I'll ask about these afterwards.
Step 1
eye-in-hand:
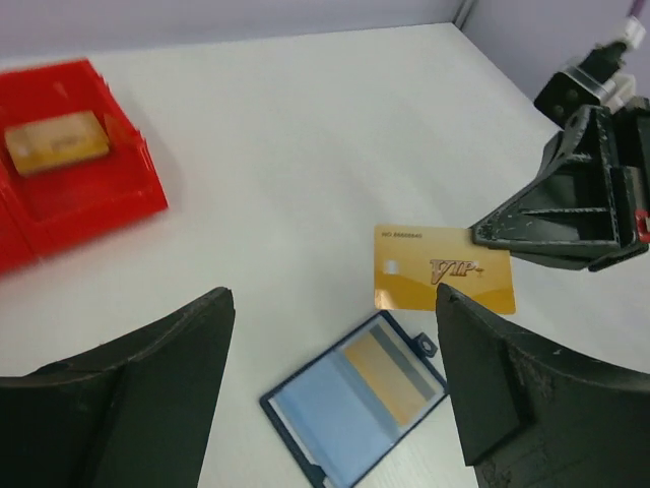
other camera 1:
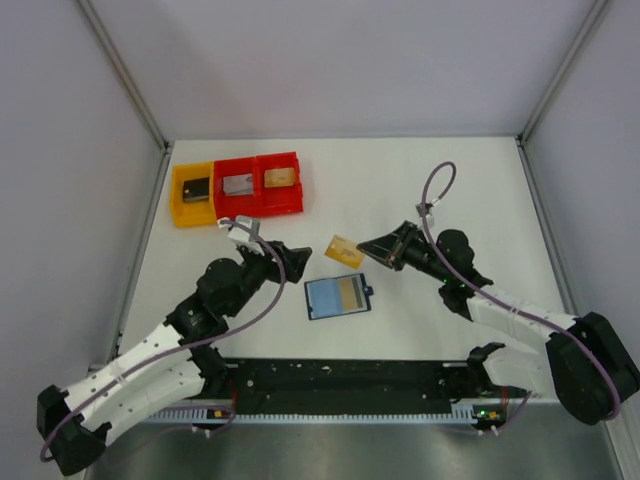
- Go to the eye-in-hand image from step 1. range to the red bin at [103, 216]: 371 millimetres
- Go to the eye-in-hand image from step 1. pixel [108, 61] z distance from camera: 541 millimetres
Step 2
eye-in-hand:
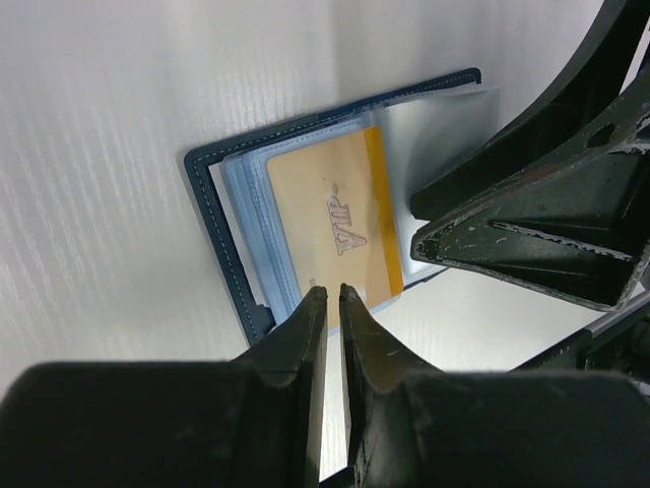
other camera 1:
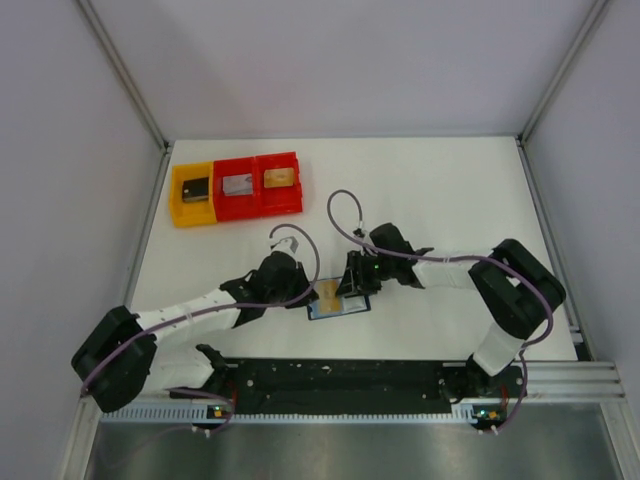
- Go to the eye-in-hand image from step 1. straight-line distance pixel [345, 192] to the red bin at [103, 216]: 270 millimetres
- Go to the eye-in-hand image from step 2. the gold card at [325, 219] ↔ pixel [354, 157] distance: 30 millimetres
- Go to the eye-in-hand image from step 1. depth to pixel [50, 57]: 523 millimetres
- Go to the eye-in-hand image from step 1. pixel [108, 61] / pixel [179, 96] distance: 115 millimetres
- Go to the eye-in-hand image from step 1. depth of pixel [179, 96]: 532 millimetres
